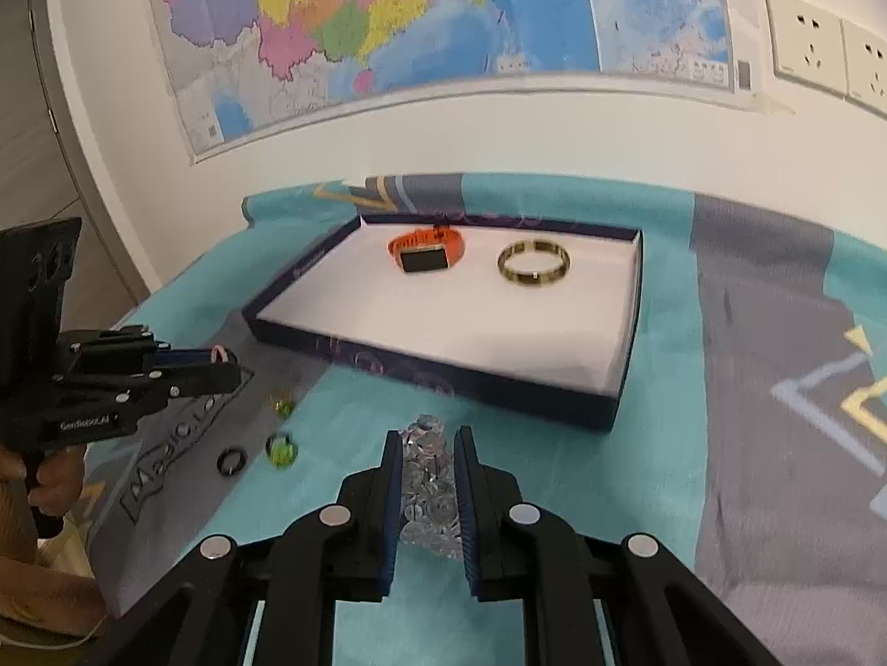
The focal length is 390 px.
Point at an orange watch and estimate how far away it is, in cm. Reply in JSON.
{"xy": [428, 249], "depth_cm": 33.2}
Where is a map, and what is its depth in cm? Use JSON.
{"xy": [428, 11], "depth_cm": 30.1}
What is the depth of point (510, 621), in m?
0.131
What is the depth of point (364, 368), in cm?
26.4
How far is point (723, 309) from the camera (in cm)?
22.9
